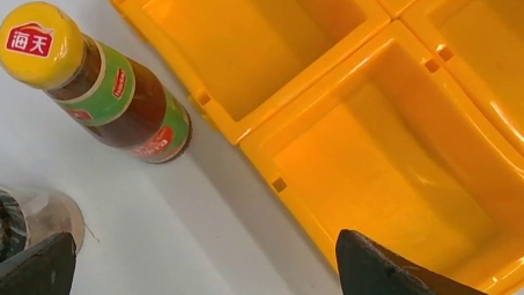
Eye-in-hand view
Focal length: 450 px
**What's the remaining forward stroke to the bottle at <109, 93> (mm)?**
92

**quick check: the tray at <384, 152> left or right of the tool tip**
right

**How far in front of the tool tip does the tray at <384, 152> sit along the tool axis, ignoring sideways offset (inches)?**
5.9

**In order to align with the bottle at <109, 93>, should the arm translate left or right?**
left

